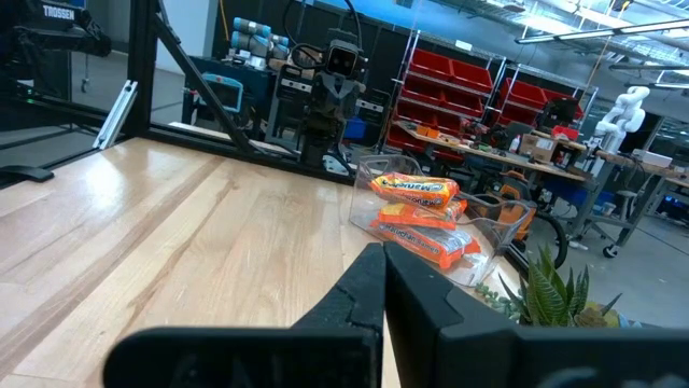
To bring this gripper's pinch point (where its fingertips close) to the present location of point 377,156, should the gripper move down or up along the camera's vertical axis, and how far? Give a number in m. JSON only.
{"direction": "up", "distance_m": 0.087}

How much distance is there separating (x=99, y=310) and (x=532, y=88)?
207.02 inches

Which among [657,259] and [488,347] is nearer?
[488,347]

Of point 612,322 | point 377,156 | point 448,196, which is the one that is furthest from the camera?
point 377,156

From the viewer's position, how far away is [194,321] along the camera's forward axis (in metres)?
0.300

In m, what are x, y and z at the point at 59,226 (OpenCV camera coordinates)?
(-0.308, 0.033, 0.370)

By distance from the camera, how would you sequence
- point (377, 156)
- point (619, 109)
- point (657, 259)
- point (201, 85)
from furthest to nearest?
point (657, 259)
point (619, 109)
point (201, 85)
point (377, 156)

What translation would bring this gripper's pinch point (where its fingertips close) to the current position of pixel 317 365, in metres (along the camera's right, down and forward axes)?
(-0.014, -0.001, -0.074)

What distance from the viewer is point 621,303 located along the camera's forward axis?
101.35 inches

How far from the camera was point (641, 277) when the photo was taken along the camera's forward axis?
317.6 cm

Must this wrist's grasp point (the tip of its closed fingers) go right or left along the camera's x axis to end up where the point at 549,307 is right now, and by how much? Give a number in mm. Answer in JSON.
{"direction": "right", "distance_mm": 168}

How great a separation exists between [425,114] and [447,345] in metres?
4.764

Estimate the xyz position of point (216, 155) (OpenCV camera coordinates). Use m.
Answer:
(-0.267, -0.083, 0.718)

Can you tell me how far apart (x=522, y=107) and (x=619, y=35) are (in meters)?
1.451

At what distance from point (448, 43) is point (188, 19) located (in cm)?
324.6

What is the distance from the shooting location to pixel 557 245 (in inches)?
124.44

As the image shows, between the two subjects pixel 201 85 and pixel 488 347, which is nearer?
pixel 488 347

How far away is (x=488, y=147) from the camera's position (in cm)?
342.1

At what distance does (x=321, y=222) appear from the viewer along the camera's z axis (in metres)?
0.550

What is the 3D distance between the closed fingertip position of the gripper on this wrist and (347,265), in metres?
0.349

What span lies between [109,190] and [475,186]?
3.250 meters

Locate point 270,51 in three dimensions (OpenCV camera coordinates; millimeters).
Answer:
(-611, -1167, 2803)

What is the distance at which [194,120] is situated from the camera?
2.782m

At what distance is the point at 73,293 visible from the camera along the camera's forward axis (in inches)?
11.58

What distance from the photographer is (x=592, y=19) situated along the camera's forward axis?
4451mm

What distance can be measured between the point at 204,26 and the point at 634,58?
5597mm

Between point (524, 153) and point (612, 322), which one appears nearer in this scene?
point (612, 322)
